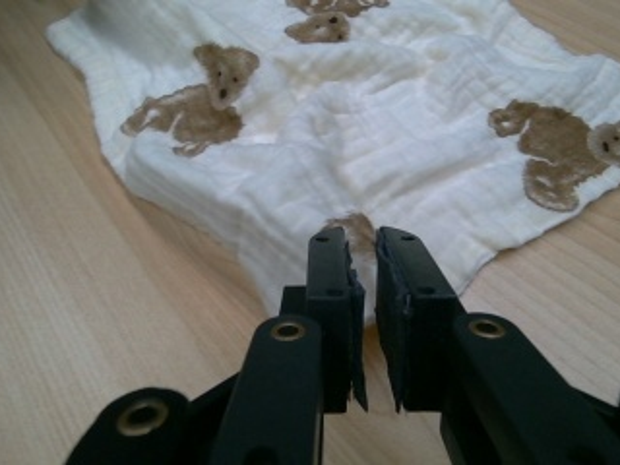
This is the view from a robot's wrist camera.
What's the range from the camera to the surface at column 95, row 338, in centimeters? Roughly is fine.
16 cm
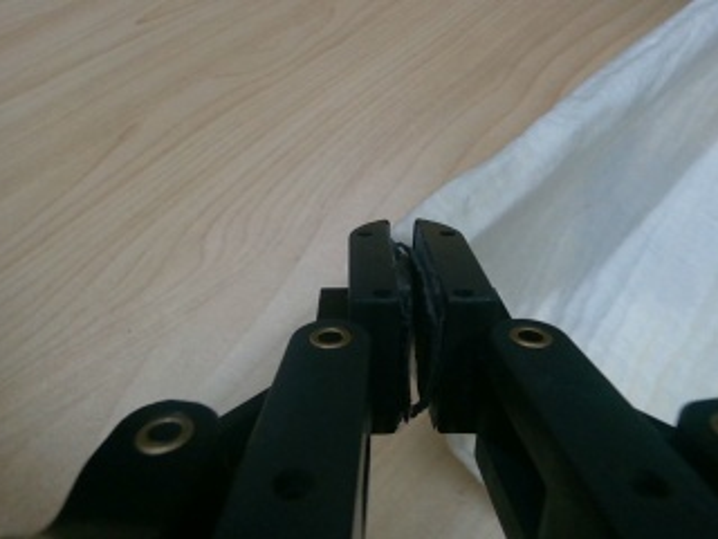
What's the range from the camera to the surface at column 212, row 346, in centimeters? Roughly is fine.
17 cm
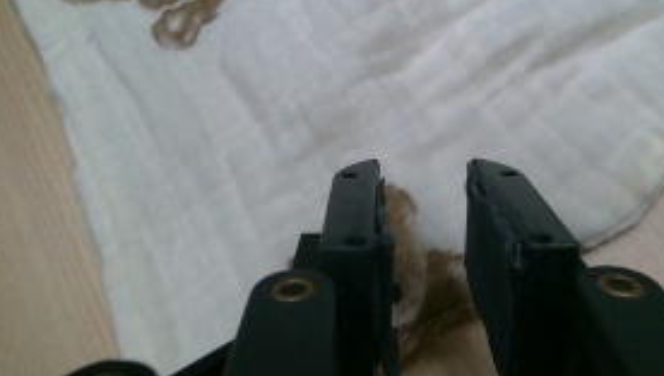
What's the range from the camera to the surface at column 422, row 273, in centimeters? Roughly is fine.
13 cm
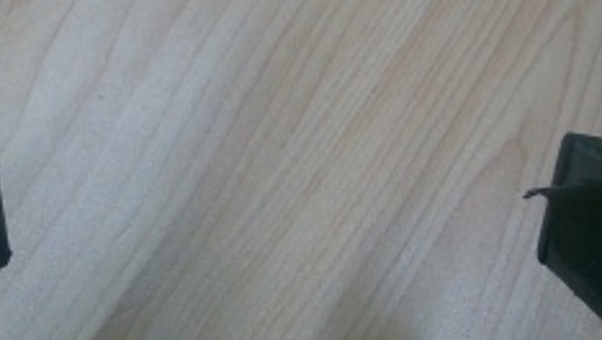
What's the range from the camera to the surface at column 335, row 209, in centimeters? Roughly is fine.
14 cm
